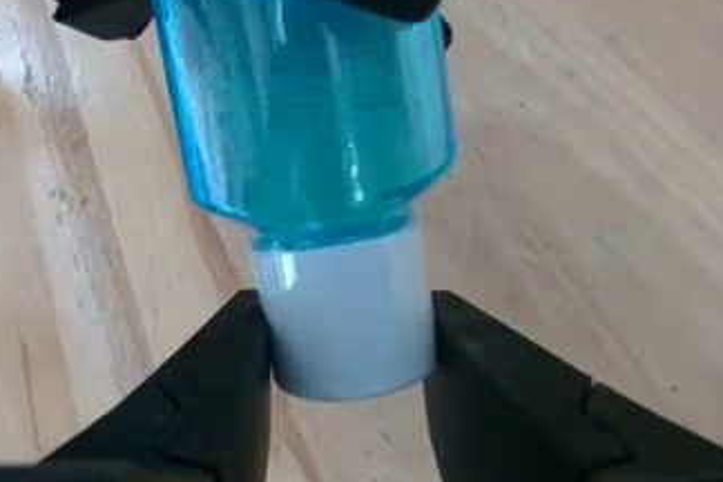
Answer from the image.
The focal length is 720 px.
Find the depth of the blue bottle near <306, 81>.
~3.2in.

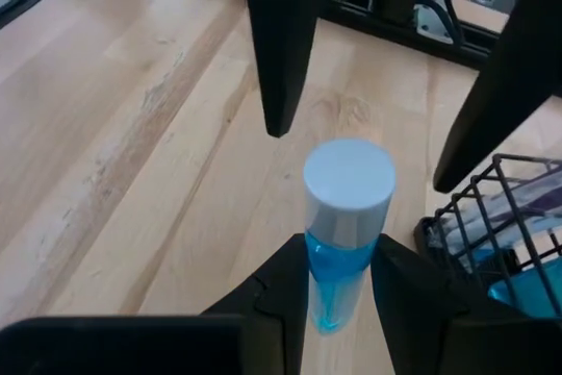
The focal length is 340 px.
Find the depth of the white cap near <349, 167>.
~3.1in.

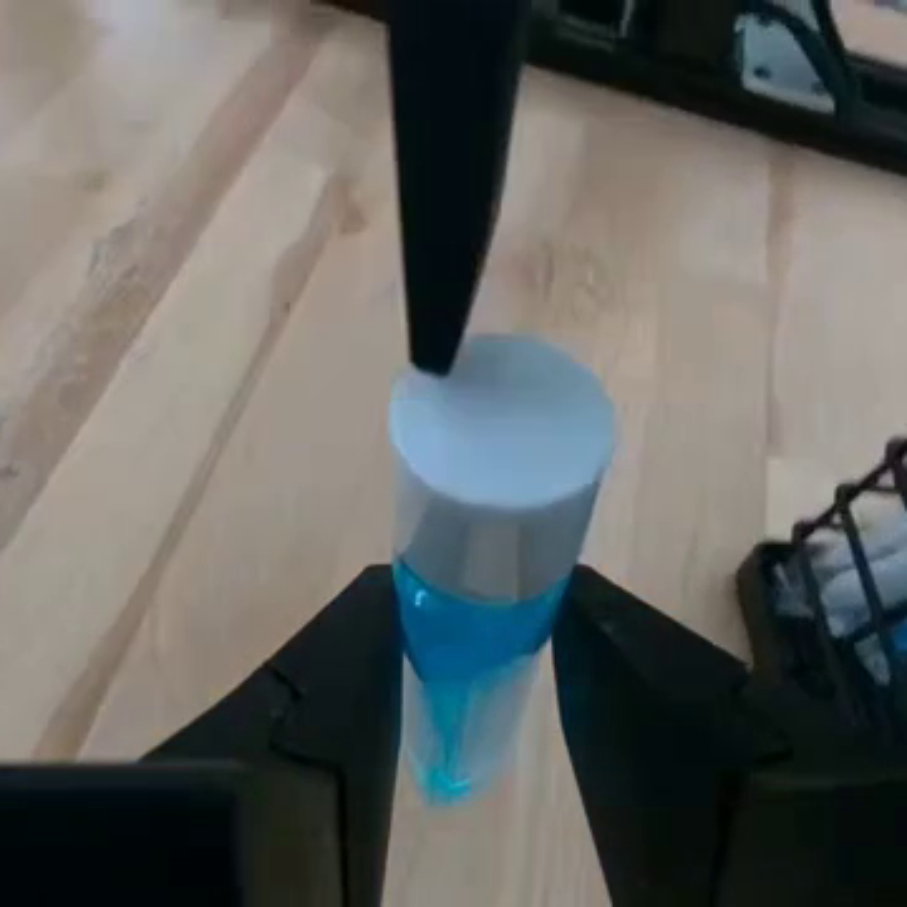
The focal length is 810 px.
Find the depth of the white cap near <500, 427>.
~3.0in.

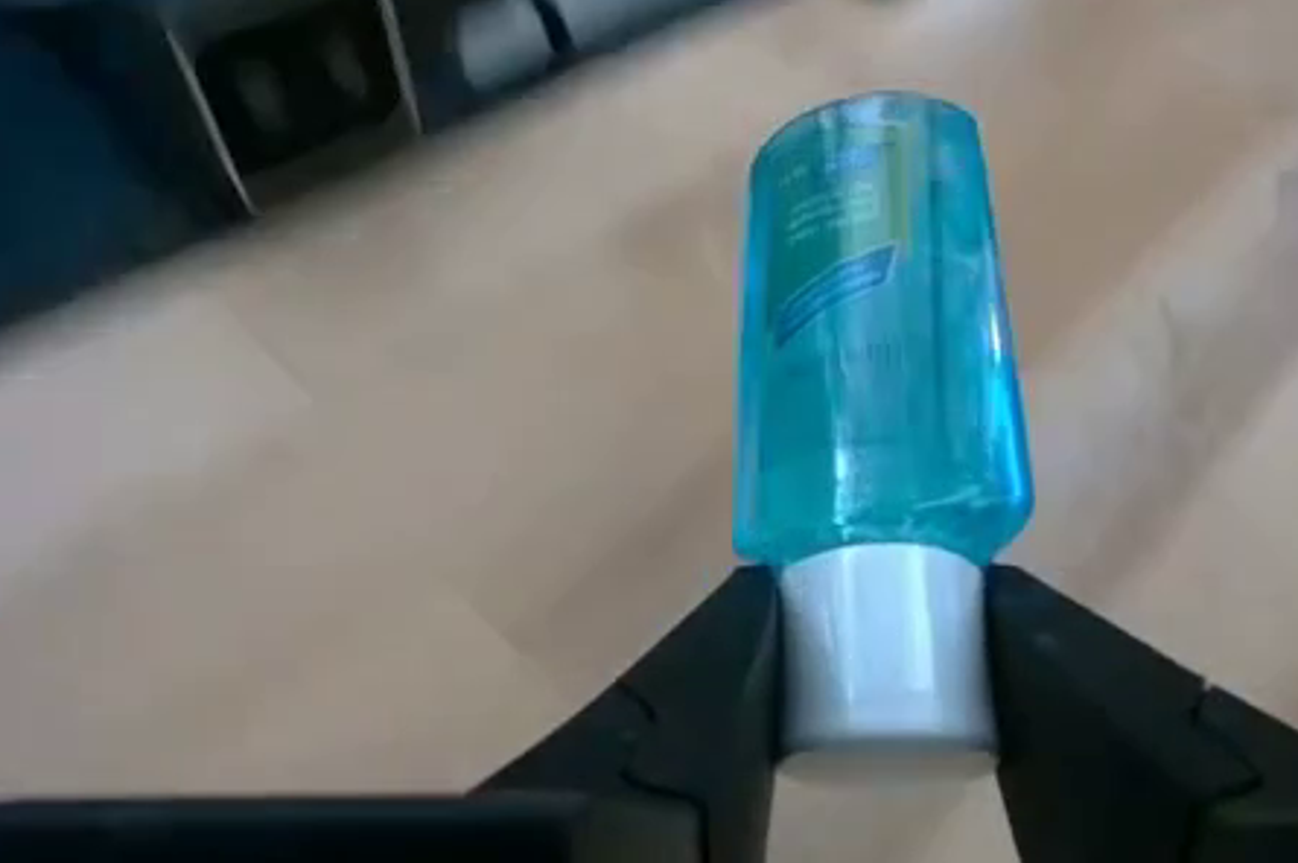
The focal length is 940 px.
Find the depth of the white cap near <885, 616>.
~3.7in.

